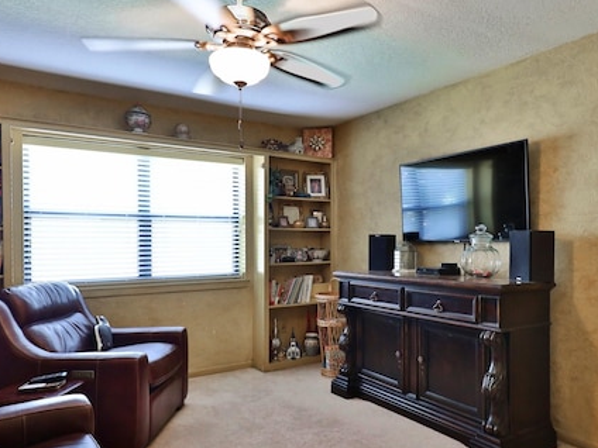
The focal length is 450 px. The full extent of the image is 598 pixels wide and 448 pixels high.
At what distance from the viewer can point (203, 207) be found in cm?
428

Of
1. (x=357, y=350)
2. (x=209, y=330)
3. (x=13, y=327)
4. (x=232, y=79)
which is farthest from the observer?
(x=209, y=330)

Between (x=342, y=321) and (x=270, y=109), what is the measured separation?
6.83 feet

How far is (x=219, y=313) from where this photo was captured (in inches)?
168

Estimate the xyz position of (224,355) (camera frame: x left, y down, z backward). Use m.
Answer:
(0.70, 1.27, -4.26)

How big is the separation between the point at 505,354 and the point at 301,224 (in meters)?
2.55

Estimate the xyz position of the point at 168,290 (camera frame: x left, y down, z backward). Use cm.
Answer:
(116, 60, -402)

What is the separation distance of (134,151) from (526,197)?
3094 millimetres

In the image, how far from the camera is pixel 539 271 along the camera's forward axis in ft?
8.53

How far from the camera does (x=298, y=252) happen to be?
4.61 meters

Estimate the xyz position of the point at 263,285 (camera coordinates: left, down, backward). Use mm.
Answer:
(338, 593, -4280)

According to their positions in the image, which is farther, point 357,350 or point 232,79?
point 357,350

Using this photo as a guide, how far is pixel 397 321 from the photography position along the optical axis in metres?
3.18

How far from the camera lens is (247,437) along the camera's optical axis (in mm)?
2749

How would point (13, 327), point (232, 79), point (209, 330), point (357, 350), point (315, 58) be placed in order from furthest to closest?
point (209, 330)
point (357, 350)
point (315, 58)
point (13, 327)
point (232, 79)

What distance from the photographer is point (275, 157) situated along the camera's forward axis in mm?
4439

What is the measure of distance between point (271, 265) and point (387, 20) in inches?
102

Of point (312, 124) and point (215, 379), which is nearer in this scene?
point (215, 379)

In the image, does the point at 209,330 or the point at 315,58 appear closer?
the point at 315,58

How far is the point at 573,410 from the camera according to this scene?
2589mm

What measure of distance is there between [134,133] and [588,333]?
11.7ft

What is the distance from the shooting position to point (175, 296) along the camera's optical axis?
407 centimetres

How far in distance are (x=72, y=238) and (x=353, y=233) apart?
8.23 feet
